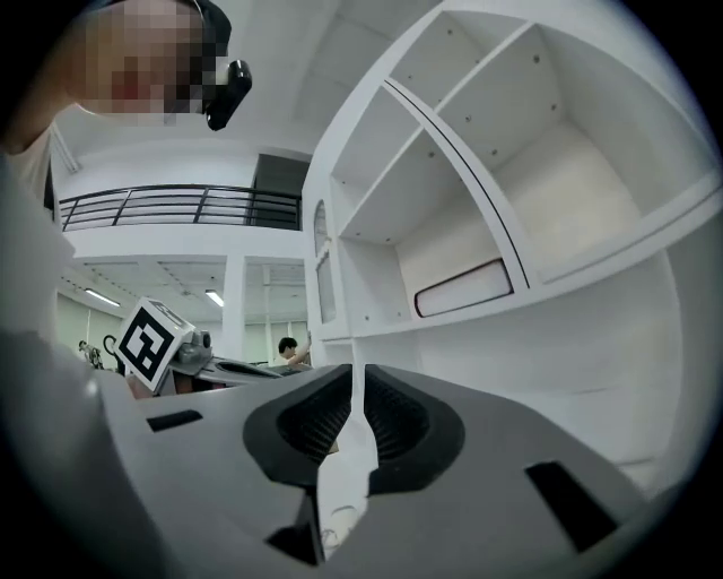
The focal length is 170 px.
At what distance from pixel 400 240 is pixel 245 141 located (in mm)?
3931

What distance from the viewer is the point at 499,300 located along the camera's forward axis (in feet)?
0.532

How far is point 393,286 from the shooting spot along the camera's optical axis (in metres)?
0.598

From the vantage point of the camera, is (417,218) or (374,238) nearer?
(417,218)

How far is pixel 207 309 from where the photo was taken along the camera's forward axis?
3.936 meters

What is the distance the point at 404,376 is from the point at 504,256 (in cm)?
17.5

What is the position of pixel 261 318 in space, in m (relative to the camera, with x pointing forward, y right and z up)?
(4.985, -3.178, -1.088)

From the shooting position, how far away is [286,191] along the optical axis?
117.17 inches

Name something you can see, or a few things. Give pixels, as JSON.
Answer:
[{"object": "railed balcony", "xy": [171, 207]}]

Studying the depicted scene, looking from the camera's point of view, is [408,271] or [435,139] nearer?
[435,139]

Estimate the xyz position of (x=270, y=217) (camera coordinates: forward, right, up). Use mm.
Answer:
(2427, -1426, 1059)

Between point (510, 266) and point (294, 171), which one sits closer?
point (510, 266)

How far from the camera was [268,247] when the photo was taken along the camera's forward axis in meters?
2.048

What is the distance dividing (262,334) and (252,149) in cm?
543.2

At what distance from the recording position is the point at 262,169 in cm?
283.2

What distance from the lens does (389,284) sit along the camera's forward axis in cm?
59.0

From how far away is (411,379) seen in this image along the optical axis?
0.082 metres

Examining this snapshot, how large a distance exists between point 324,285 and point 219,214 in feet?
8.605
